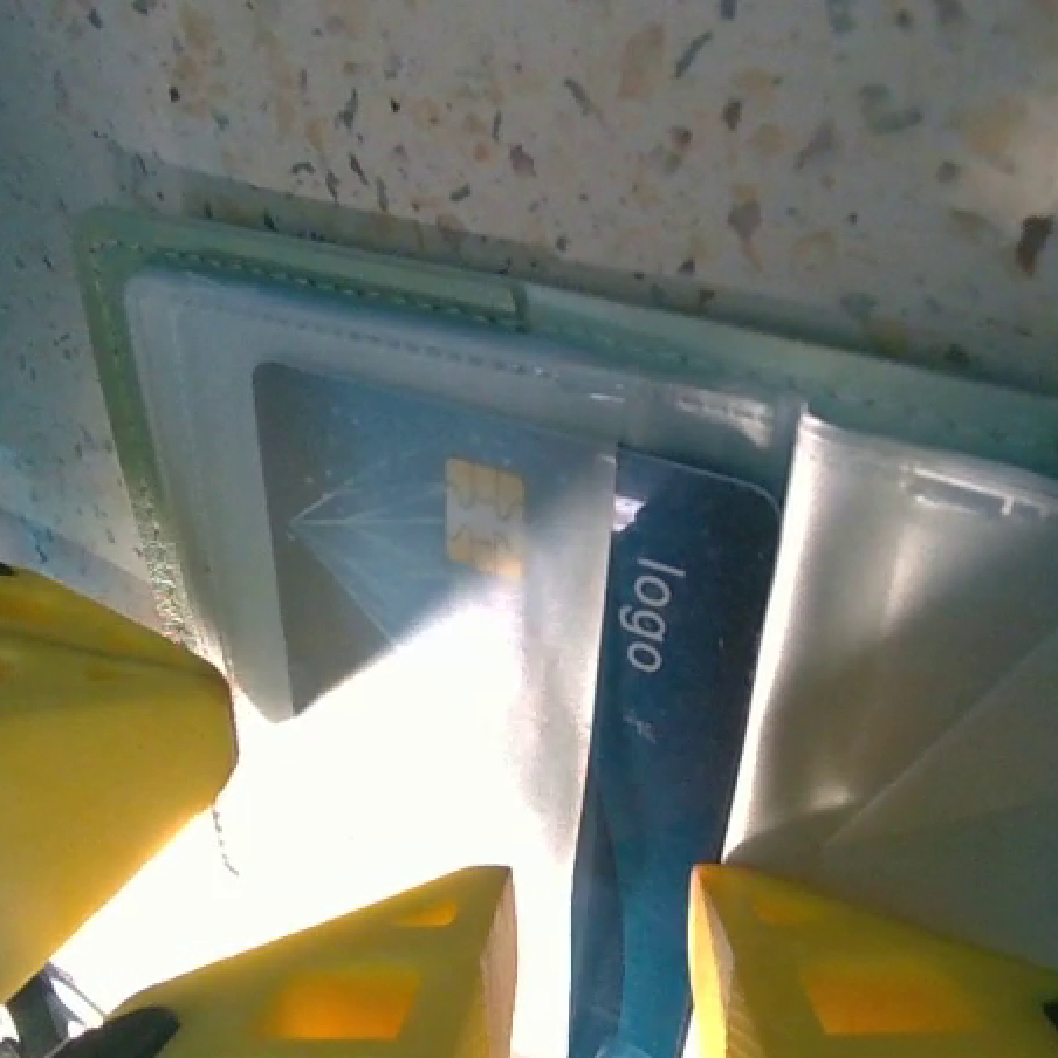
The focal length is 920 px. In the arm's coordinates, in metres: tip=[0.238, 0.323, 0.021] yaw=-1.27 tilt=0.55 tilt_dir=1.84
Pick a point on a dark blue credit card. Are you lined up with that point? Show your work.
Dark blue credit card: pixel (670, 705)
Spot straight below the gripper: (639, 867)
Gap right in the image: about 0.004 m
Gap up in the image: about 0.022 m
Image right, in the arm's axes = (cos(yaw), sin(yaw)) = (cos(-1.27), sin(-1.27)) = (0.296, -0.955)
Image up, in the arm's axes = (-sin(yaw), cos(yaw)) = (0.955, 0.296)
Move = gap right * image right + gap up * image up = 0.004 * (0.296, -0.955) + 0.022 * (0.955, 0.296) = (0.022, 0.003) m
Target = tip + move = (0.238, 0.323) + (0.022, 0.003) = (0.260, 0.326) m
Length of the move = sqrt(0.022^2 + 0.003^2) = 0.022 m
Lined up (within 0.02 m)? 0.022 >= 0.02, so no
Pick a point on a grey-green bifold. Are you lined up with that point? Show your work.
Grey-green bifold: pixel (310, 268)
Spot straight below the gripper: (639, 867)
Gap right in the image: about -0.039 m
Gap up in the image: about 0.059 m
Image right, in the arm's axes = (cos(yaw), sin(yaw)) = (cos(-1.27), sin(-1.27)) = (0.296, -0.955)
Image up, in the arm's axes = (-sin(yaw), cos(yaw)) = (0.955, 0.296)
Move = gap right * image right + gap up * image up = -0.039 * (0.296, -0.955) + 0.059 * (0.955, 0.296) = (0.045, 0.055) m
Target = tip + move = (0.238, 0.323) + (0.045, 0.055) = (0.283, 0.378) m
Length of the move = sqrt(0.045^2 + 0.055^2) = 0.071 m
Lined up (within 0.02 m)? 0.071 >= 0.02, so no
